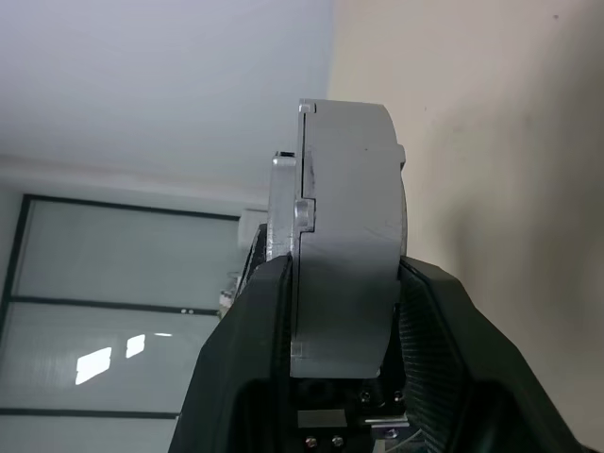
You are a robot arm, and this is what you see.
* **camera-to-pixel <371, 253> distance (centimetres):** 8.7
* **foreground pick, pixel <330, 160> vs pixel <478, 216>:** pixel <330, 160>
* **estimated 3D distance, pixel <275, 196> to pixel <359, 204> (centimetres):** 2.8
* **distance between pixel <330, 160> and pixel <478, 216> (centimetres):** 16.3
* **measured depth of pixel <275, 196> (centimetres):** 10.8
